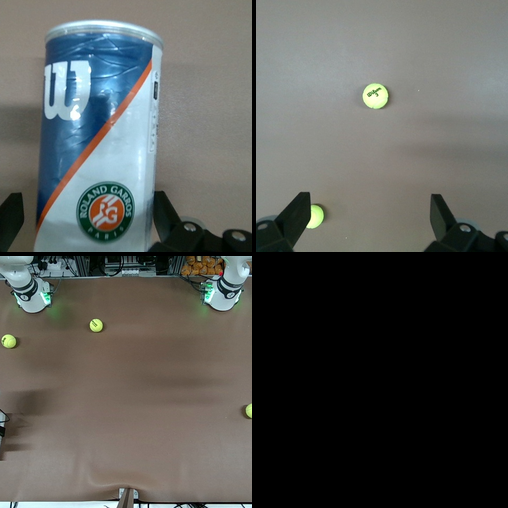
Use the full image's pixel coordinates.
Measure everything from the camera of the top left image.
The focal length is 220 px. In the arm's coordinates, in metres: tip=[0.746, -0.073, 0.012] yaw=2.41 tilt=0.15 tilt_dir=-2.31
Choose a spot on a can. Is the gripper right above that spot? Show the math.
Can: at (96, 138)
Going straight down, the gripper lands at: (88, 196)
Gap right in the image ~ 0.007 m
Gap up in the image ~ 0.046 m
Image right, in the arm's axes = (cos(yaw), sin(yaw)) = (cos(2.41), sin(2.41)) = (-0.744, 0.668)
Image up, in the arm's axes = (-sin(yaw), cos(yaw)) = (-0.668, -0.744)
Move = gap right * image right + gap up * image up = 0.007 * (-0.744, 0.668) + 0.046 * (-0.668, -0.744) = (-0.036, -0.030) m
New position = tip + move = (0.746, -0.073) + (-0.036, -0.030) = (0.710, -0.103) m
Length of the move = sqrt((-0.036)**2 + (-0.030)**2) = 0.047 m
Lined up (within 0.02 m)? 0.047 >= 0.02, so no
